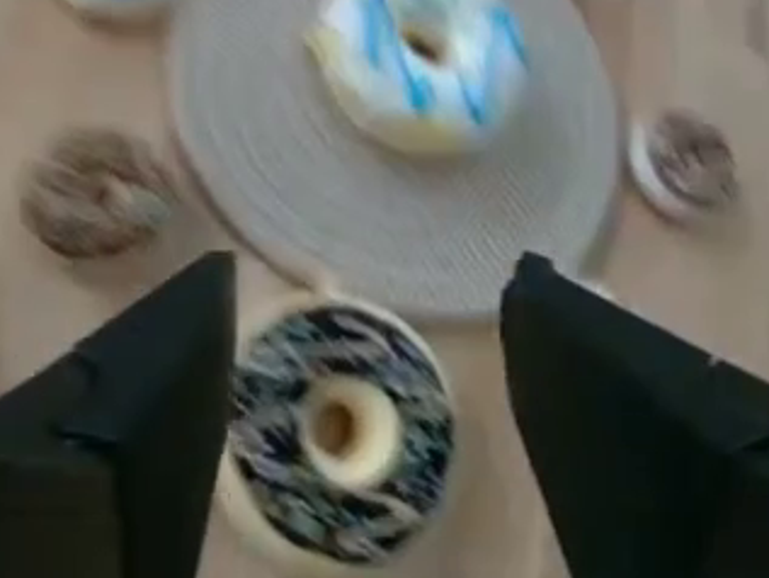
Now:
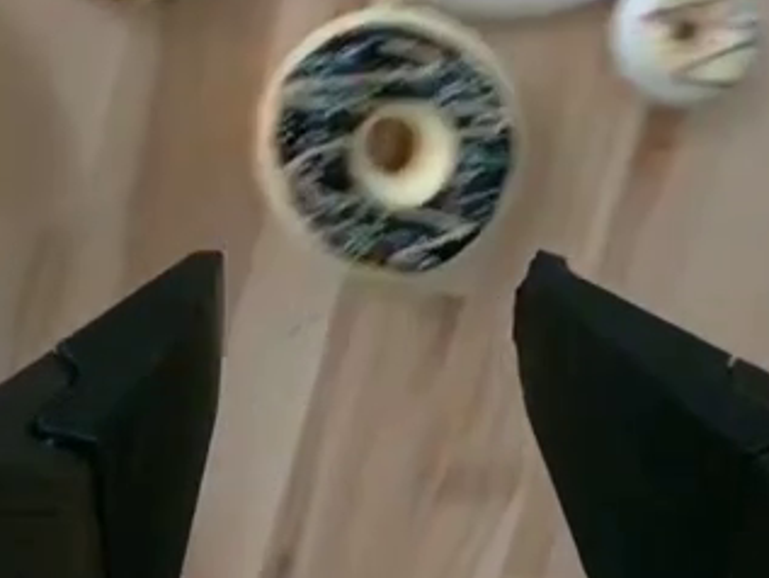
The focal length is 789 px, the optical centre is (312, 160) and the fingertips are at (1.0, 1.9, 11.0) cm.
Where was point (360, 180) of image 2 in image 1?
[309, 455]
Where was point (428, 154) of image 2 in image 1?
[374, 436]
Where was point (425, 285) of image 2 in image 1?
out of view
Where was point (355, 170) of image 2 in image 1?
[305, 444]
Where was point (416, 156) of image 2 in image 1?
[358, 441]
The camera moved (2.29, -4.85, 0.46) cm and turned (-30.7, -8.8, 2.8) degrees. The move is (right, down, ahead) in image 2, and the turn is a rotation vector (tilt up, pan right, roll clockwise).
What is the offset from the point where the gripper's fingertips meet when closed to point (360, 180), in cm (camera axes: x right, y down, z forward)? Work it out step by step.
In image 1: (309, 455)
Lens distortion: small
With the camera's turn undone = (309, 455) rotated by (30.7, 8.8, -2.8) degrees = (435, 15)
Shift in y = 15 - 180 = -165 px
Pixels from centre = 15 - 160 = -145 px
Depth = (focal length * move down - pixels from centre * move ahead) / shift = (789 * (-4.85) - (-145) * 0.46) / (-165) = (-3826.65 - (-66.7)) / (-165) = -3759.95 / (-165) = 22.8 cm
Right of the camera = (x - centre x) * depth / focal length = (360 - 312) * 22.8 / 789 = 1.4 cm
Down from the camera = (y - centre y) * depth / focal length = (180 - 160) * 22.8 / 789 = 0.6 cm
Offset = (right, down, depth) - fingertips = (1.4, 0.6, 22.8) - (1.0, 1.9, 11.0) = (0.4, -1.3, 11.8) cm
Between the fingers? no
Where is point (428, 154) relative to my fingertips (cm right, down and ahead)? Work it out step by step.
In image 1: (374, 436)
Lens distortion: small
With the camera's turn undone = (374, 436) rotated by (30.7, 8.8, -2.8) degrees = (500, -5)
Shift in y = -5 - 154 = -159 px
Pixels from centre = -5 - 160 = -165 px
Depth = (focal length * move down - pixels from centre * move ahead) / shift = (789 * (-4.85) - (-165) * 0.46) / (-159) = (-3826.65 - (-75.9)) / (-159) = -3750.75 / (-159) = 23.6 cm
Right of the camera = (x - centre x) * depth / focal length = (428 - 312) * 23.6 / 789 = 3.5 cm
Down from the camera = (y - centre y) * depth / focal length = (154 - 160) * 23.6 / 789 = -0.2 cm
Offset = (right, down, depth) - fingertips = (3.5, -0.2, 23.6) - (1.0, 1.9, 11.0) = (2.5, -2.1, 12.6) cm
Between the fingers? no
